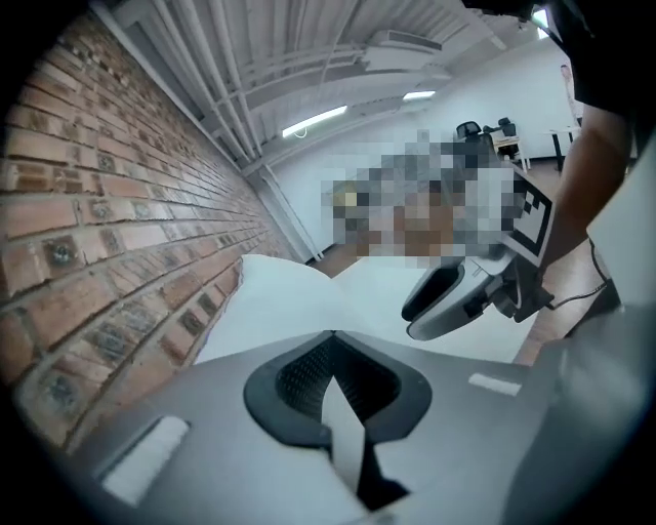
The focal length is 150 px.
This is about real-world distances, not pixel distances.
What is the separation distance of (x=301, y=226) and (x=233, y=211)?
270.3cm

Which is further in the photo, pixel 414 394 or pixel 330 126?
pixel 330 126

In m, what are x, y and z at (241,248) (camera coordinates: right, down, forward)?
(-0.389, -0.046, 0.637)

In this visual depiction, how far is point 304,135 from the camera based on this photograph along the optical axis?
8.663 ft

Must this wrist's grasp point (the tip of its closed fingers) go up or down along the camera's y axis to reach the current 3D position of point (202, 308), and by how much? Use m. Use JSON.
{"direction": "down", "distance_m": 0.044}

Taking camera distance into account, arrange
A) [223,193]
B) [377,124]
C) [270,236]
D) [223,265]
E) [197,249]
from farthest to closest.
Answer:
[377,124], [270,236], [223,193], [223,265], [197,249]

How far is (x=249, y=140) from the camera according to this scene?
189.9 centimetres

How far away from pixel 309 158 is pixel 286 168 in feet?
1.97

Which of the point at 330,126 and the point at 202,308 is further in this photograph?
the point at 330,126

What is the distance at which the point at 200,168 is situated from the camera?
1.951ft

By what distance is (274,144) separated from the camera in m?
2.63

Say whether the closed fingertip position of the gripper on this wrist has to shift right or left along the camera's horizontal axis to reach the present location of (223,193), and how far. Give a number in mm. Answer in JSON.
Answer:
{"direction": "left", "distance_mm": 653}

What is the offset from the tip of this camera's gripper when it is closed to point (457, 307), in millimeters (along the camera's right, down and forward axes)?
(108, -10, 3)

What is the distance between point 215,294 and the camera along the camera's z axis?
1.029ft

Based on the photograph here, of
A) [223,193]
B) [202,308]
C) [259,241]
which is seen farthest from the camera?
[259,241]

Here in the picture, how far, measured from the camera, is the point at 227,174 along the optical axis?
1.17 metres

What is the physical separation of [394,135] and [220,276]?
187.43 inches

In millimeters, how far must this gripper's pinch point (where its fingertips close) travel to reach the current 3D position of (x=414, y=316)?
134

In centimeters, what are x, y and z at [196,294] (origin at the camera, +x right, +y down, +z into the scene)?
(-26.7, 7.2, 25.3)

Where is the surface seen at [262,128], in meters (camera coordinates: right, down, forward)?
(-1.247, -2.467, 2.290)

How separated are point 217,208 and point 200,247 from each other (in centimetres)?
36.0

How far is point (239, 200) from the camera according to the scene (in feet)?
3.64

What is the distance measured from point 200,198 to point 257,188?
3308mm

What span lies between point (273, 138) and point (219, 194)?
308.2 centimetres

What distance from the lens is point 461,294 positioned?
11.6 cm

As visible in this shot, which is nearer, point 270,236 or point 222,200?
point 222,200

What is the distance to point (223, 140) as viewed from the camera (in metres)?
1.96
